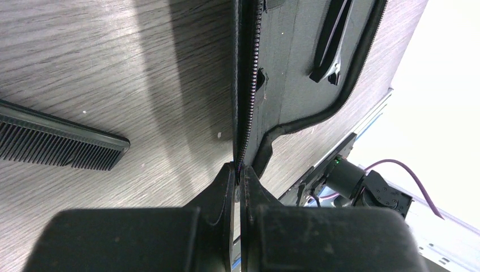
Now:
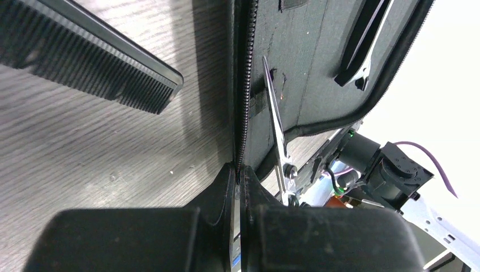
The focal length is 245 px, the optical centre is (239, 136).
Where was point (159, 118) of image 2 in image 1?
[112, 172]
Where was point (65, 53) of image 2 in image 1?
[19, 140]
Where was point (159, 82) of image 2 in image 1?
[106, 148]
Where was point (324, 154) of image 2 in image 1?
[308, 180]
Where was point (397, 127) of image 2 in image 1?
[394, 150]
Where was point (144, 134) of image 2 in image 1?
[97, 186]
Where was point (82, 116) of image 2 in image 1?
[38, 180]
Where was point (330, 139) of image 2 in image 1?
[314, 165]
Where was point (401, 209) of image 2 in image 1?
hidden
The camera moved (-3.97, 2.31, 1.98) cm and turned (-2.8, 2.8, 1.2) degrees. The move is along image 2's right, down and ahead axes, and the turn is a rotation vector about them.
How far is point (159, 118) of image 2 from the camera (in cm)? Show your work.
Match in image 1: (112, 172)
Lens distortion: small
Without the rotation = (112, 172) rotated by (2.8, -2.8, -1.2) degrees = (98, 163)
Shift in x = 98 - 159 = -61 px
Pixels from centre = 98 - 239 = -141 px
Depth = (focal length * move right - pixels from centre * move ahead) / shift = (245 * (-3.97) - (-141) * 1.98) / (-61) = (-972.65 - (-279.18)) / (-61) = -693.47 / (-61) = 11.4 cm
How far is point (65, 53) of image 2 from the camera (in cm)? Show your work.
Match in image 1: (19, 140)
Lens distortion: small
Without the rotation = (19, 140) rotated by (2.8, -2.8, -1.2) degrees = (-4, 133)
Shift in y = 133 - 53 = 80 px
Pixels from centre = 133 - 136 = -3 px
Depth = (focal length * move down - pixels from centre * move ahead) / shift = (245 * 2.31 - (-3) * 1.98) / 80 = (565.95 - (-5.94)) / 80 = 571.89 / 80 = 7.1 cm
